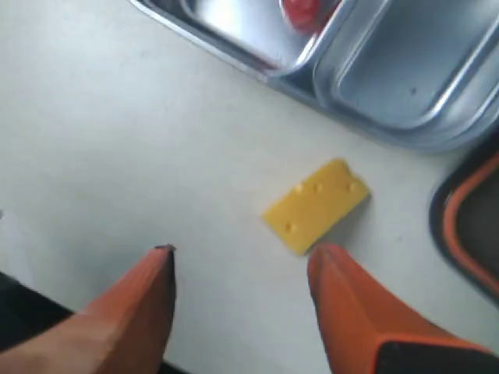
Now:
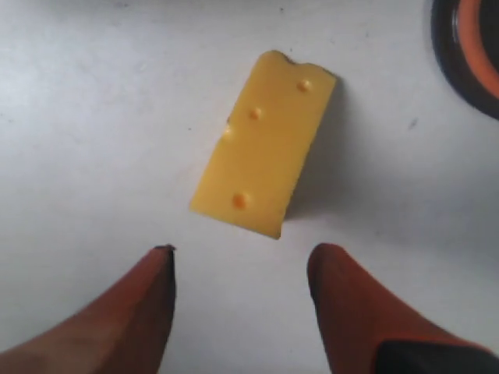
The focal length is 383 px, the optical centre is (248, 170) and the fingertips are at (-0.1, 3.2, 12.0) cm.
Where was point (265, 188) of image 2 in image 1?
[305, 228]
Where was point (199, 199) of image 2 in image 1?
[267, 215]
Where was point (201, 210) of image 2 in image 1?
[266, 222]
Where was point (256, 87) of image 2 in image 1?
[325, 174]
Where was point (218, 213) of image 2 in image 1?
[274, 227]
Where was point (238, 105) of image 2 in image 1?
[311, 177]
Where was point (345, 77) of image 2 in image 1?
[374, 196]
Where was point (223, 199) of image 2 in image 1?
[280, 221]
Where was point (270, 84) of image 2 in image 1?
[332, 176]
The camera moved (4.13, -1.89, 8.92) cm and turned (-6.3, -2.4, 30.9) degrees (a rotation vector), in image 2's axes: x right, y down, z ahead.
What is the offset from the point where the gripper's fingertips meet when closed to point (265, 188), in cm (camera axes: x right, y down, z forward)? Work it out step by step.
Match in image 1: (305, 228)
Lens distortion: small
Without the rotation = (305, 228) rotated by (6.3, 2.4, -30.9) degrees = (331, 146)
Disparity in x = 331 - 265 = 66 px
Pixels from centre = 331 - 248 = 83 px
Depth = (focal length * move right - pixels from centre * move ahead) / disparity = (383 * 4.13 - 83 * 8.92) / 66 = (1581.79 - 740.36) / 66 = 841.43 / 66 = 12.7 cm
Right of the camera = (x - centre x) * depth / focal length = (265 - 248) * 12.7 / 383 = 0.6 cm
Down from the camera = (y - centre y) * depth / focal length = (188 - 170) * 12.7 / 383 = 0.6 cm
From the fingertips = (right, down, depth) - fingertips = (0.6, 0.6, 12.7) - (-0.1, 3.2, 12.0) = (0.7, -2.6, 0.7) cm
Is that point where the fingertips would close? no
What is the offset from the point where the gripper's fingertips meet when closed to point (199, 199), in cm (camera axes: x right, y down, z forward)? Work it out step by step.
Match in image 1: (267, 215)
Lens distortion: small
Without the rotation = (267, 215) rotated by (6.3, 2.4, -30.9) degrees = (292, 154)
Disparity in x = 292 - 199 = 93 px
Pixels from centre = 292 - 248 = 44 px
Depth = (focal length * move right - pixels from centre * move ahead) / disparity = (383 * 4.13 - 44 * 8.92) / 93 = (1581.79 - 392.48) / 93 = 1189.31 / 93 = 12.8 cm
Right of the camera = (x - centre x) * depth / focal length = (199 - 248) * 12.8 / 383 = -1.6 cm
Down from the camera = (y - centre y) * depth / focal length = (199 - 170) * 12.8 / 383 = 1.0 cm
From the fingertips = (right, down, depth) - fingertips = (-1.6, 1.0, 12.8) - (-0.1, 3.2, 12.0) = (-1.5, -2.2, 0.8) cm
Is that point where the fingertips would close? no
